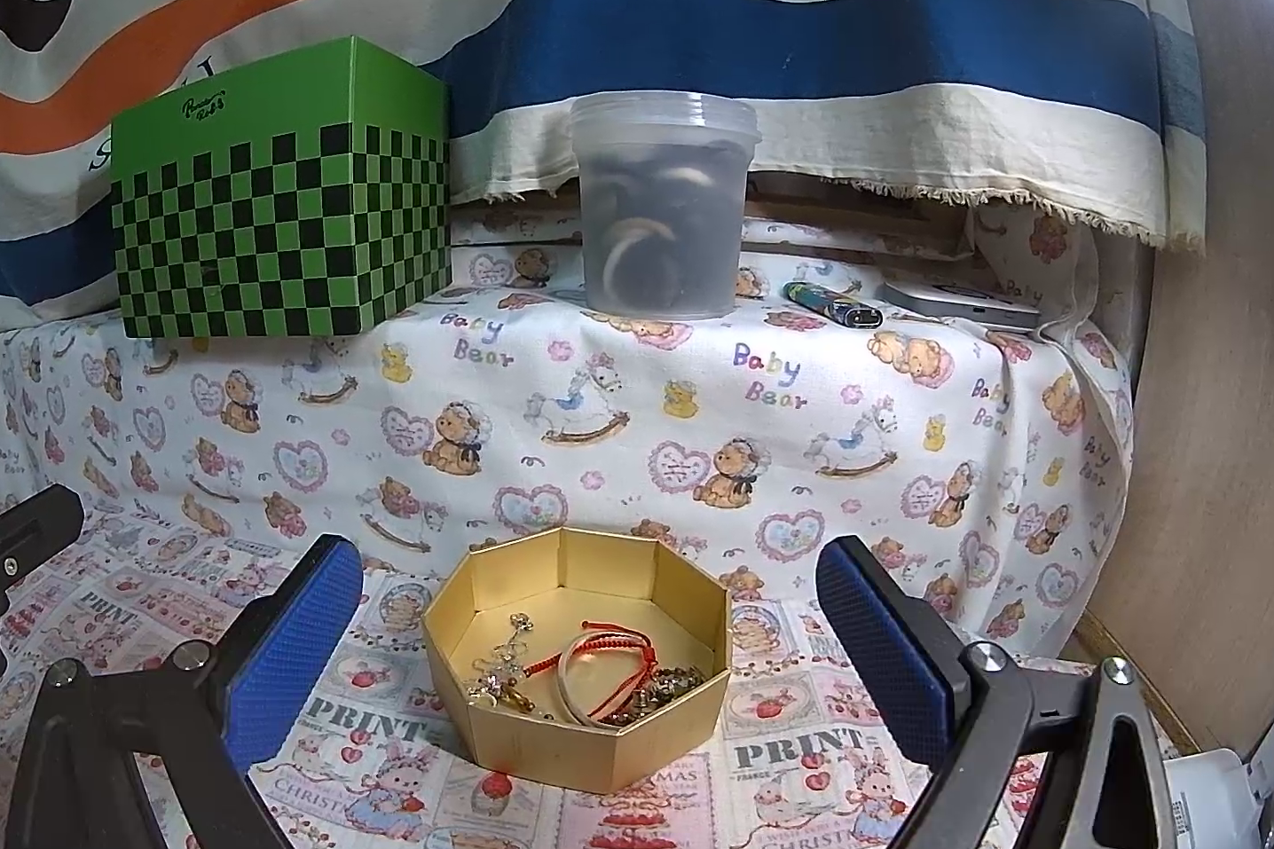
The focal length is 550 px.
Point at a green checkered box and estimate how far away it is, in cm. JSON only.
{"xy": [282, 189], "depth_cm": 19.9}
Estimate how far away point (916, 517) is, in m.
0.241
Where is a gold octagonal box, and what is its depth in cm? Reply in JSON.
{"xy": [563, 577], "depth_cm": 26.7}
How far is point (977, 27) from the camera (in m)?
0.160
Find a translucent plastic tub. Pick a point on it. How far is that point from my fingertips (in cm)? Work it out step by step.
Where the fingertips would meet: pixel (596, 530), depth ~ 12.9 cm
Translucent plastic tub: pixel (662, 161), depth ~ 22.3 cm
Forward = object depth - fingertip depth = 22.3 - 12.9 = 9.4 cm
Right of the fingertips ~ 3.0 cm
Down from the fingertips ~ -13.2 cm
Straight-line distance = sqrt(forward**2 + right**2 + down**2) = sqrt(9.4**2 + 3.0**2 + (-13.2)**2) = 16.5 cm
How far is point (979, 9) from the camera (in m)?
0.156
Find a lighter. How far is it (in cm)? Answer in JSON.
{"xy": [829, 305], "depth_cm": 25.8}
